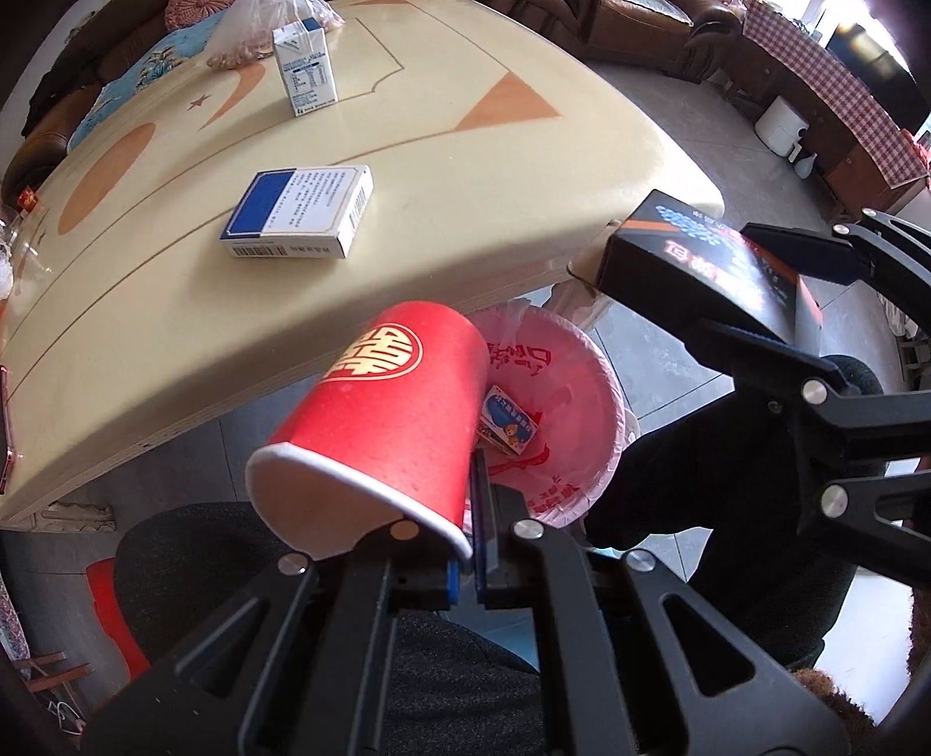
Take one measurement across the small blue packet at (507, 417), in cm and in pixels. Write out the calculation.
True size ≈ 7.7 cm
Edge pixels: (487, 440), (518, 406)
Size in the image = √((518 − 487)² + (440 − 406)²) = 46 px
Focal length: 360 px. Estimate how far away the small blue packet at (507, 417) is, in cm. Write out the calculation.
Depth = focal length × true size ÷ size in the image = 360 × 7.7 ÷ 46 = 60.3 cm
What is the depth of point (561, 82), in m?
0.268
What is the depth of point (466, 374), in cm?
10.6
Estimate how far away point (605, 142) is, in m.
0.240
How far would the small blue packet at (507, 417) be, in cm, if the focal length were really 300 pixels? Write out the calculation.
Depth = focal length × true size ÷ size in the image = 300 × 7.7 ÷ 46 = 50.2 cm
